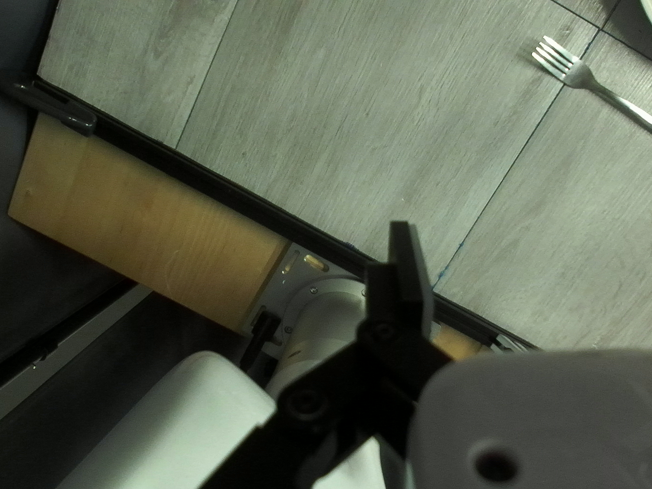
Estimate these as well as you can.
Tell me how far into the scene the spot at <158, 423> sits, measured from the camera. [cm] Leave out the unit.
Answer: 25.2
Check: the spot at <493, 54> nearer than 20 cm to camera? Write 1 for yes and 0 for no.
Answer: 0
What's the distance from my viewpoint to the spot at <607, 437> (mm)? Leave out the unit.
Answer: 65
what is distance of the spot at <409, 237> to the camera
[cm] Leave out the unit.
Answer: 13.1
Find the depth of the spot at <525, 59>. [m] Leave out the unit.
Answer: 0.446
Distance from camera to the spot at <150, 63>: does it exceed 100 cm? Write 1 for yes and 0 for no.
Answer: 0
